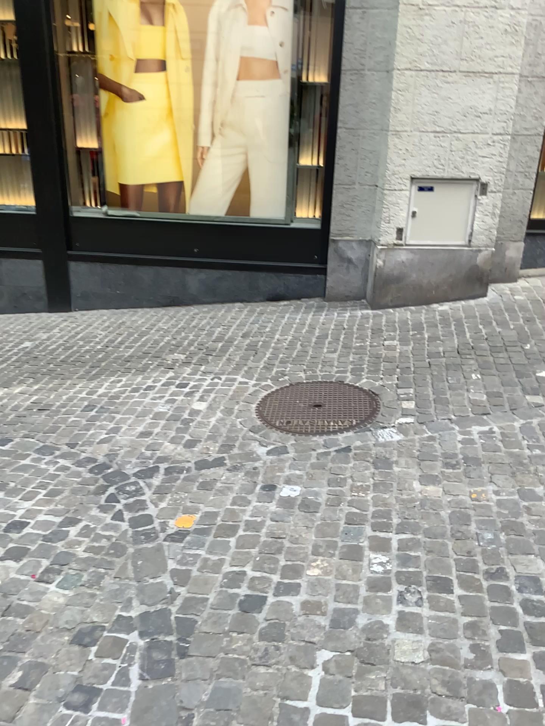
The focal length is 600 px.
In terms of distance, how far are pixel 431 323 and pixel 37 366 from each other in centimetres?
297

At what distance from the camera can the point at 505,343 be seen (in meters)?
4.06

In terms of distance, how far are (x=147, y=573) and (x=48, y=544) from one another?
0.48 m

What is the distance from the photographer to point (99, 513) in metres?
2.61

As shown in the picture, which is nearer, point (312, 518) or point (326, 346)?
point (312, 518)

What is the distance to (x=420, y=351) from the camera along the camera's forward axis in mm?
4102

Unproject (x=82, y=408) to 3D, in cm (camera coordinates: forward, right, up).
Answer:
(371, -117, -33)

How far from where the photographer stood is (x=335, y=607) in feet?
6.50

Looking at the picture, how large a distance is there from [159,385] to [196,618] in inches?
83.8

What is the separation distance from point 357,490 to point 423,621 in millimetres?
802

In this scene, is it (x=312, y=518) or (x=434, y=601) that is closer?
(x=434, y=601)

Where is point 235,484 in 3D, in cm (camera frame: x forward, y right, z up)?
(277, -16, -60)

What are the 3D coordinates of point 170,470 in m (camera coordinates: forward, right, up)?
(2.94, -0.49, -0.57)

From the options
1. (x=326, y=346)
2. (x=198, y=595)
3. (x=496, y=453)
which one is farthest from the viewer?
(x=326, y=346)

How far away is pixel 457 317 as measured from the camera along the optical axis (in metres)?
4.58

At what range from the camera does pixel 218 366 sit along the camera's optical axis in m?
4.20

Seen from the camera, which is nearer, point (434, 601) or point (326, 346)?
point (434, 601)

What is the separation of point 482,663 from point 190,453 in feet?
5.72

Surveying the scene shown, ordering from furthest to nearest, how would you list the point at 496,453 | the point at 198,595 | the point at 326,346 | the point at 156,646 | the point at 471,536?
the point at 326,346 > the point at 496,453 > the point at 471,536 > the point at 198,595 > the point at 156,646

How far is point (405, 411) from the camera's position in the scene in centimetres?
335

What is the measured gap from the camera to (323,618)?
1938mm

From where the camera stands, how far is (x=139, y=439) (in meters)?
3.27

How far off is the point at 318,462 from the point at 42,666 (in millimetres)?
1490
